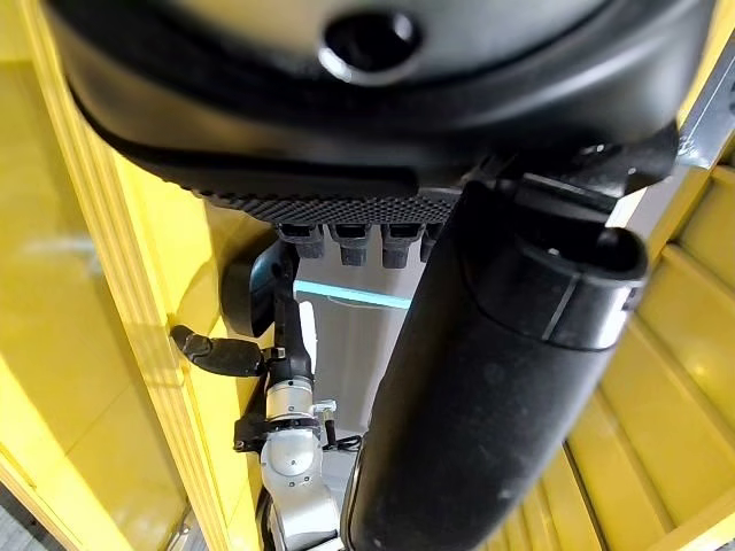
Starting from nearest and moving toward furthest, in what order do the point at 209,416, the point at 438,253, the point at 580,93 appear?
1. the point at 580,93
2. the point at 438,253
3. the point at 209,416

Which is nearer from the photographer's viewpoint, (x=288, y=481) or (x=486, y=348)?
(x=486, y=348)

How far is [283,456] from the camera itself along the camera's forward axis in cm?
32.3

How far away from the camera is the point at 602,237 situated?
0.054 metres

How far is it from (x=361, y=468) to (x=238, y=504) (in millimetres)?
676

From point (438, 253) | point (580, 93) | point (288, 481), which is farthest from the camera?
point (288, 481)

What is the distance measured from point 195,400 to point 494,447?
0.461 m

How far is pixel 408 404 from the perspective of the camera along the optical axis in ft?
0.242

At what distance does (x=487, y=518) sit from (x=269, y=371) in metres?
0.332

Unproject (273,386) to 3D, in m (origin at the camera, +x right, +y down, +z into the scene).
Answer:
(-0.115, 0.102, 0.365)

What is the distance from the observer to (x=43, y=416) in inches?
23.19

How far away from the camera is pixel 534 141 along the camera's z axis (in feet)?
0.164

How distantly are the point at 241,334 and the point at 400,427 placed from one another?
18.50 inches

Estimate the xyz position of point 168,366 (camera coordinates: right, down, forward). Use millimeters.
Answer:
(-240, 88, 390)

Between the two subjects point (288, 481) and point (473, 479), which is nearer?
point (473, 479)

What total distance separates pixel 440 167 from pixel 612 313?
0.115 feet

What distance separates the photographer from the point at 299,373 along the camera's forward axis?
1.220ft

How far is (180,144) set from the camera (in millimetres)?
55

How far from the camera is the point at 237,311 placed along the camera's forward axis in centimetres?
46.1

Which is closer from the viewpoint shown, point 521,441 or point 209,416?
point 521,441

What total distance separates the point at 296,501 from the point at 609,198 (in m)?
0.345

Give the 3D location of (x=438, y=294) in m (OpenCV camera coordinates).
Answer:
(0.010, 0.001, 0.063)

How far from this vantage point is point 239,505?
0.636 m
